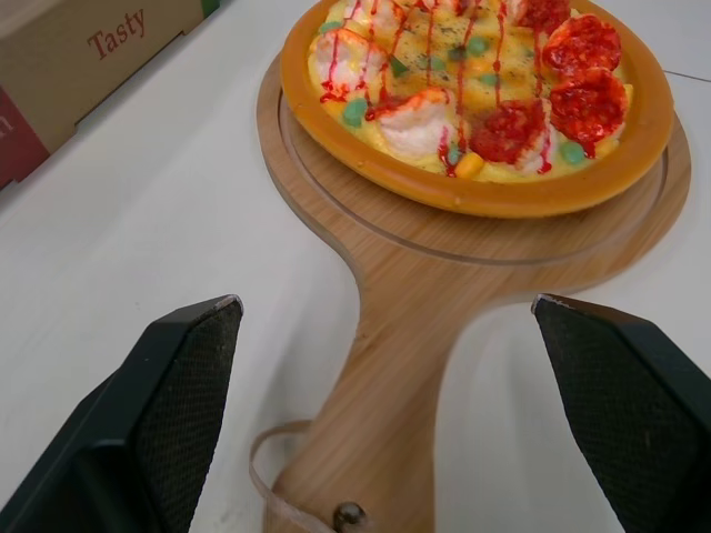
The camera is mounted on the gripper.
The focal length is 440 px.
what is distance of point (518,116) to the camera
Measure in cm.
16.3 centimetres.
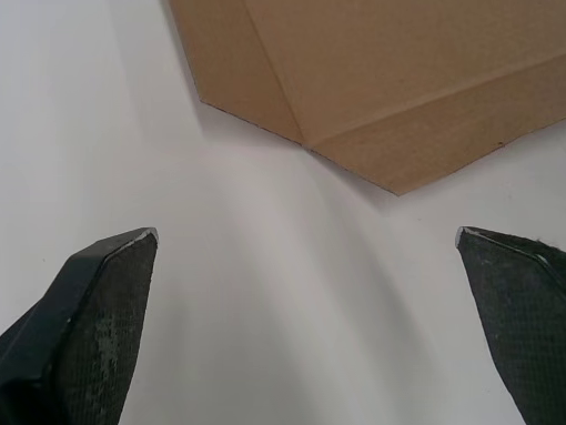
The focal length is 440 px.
what is distance of point (473,161) to the camera
Measure in cm.
16.6 centimetres.
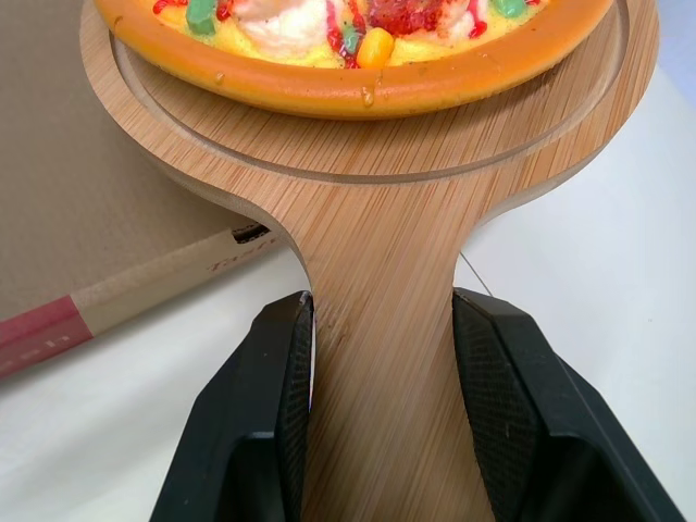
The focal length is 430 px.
what is distance of point (127,295) to the camera
Measure in cm.
14.9 centimetres.
